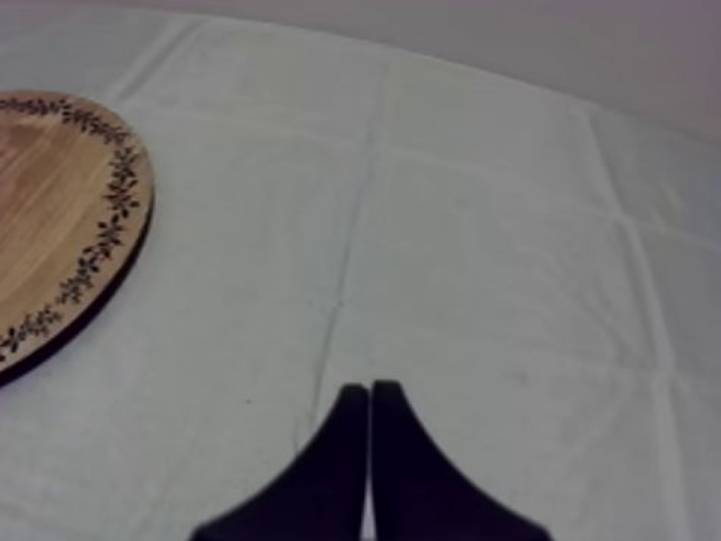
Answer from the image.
farther from lens, point (89, 458) or point (452, 321) ... Point (452, 321)
point (34, 351) camera depth ... 10.6 in
camera depth of point (519, 464) ... 11.4 in
